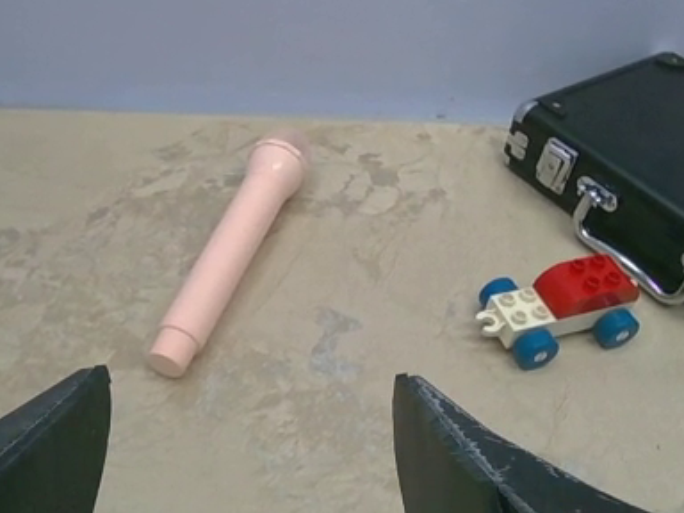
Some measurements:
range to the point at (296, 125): 64.2cm
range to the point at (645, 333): 49.7cm
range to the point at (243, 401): 42.3cm
